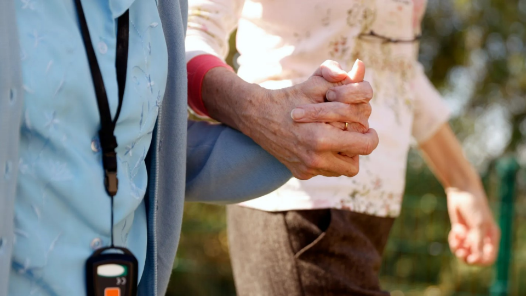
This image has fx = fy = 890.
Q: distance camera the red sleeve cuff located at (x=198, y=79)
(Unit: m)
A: 1.197 m.
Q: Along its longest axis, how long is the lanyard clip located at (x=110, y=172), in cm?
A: 4.9 cm.
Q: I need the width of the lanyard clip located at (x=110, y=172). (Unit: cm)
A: 1.3 cm.
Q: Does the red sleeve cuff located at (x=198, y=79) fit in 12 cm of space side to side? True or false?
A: True.
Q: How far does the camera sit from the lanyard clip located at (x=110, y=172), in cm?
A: 95.8 cm.
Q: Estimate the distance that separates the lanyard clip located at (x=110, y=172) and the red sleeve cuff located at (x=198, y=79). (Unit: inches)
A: 10.9 in.
